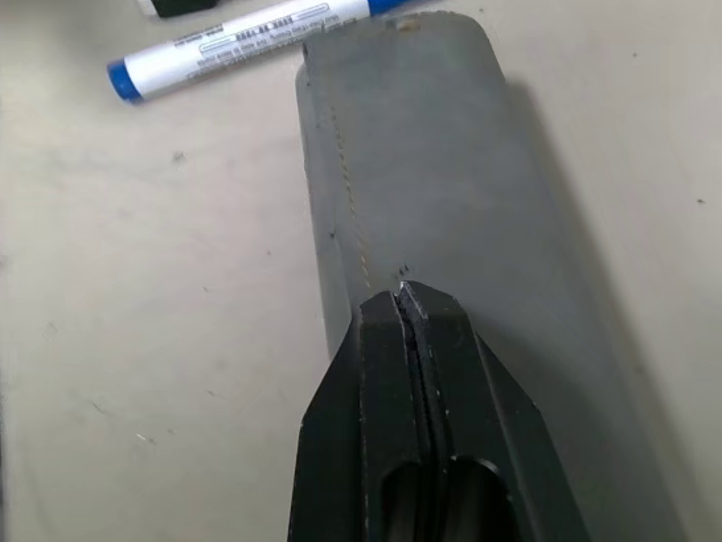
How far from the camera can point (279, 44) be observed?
0.622 ft

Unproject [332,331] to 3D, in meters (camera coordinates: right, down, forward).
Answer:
(-0.006, 0.014, 0.120)

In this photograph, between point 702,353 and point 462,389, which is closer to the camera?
point 462,389

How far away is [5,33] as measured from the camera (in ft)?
0.738

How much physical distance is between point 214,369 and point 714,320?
12.9 cm

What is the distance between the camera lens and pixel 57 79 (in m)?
0.204

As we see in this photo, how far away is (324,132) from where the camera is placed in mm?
127

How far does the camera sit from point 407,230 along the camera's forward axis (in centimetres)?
11.0

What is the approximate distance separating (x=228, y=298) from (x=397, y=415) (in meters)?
0.100

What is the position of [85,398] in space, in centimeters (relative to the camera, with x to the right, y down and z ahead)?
(-7.9, 3.6, 14.7)

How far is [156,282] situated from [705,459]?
15.1 cm

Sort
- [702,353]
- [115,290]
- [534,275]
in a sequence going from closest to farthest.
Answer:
[534,275]
[702,353]
[115,290]

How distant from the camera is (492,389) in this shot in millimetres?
66

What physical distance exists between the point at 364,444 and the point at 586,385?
0.053m

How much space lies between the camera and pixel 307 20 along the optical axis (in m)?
0.187

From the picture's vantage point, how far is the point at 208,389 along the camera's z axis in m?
0.141

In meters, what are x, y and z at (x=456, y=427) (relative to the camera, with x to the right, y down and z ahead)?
(0.011, 0.018, 0.060)

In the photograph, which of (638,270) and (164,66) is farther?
(164,66)

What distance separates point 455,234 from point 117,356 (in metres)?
0.105

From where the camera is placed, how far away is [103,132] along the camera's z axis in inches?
7.42

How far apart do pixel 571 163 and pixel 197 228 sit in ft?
0.379

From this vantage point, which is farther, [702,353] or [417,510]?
[702,353]

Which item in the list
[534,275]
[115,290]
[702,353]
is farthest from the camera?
[115,290]
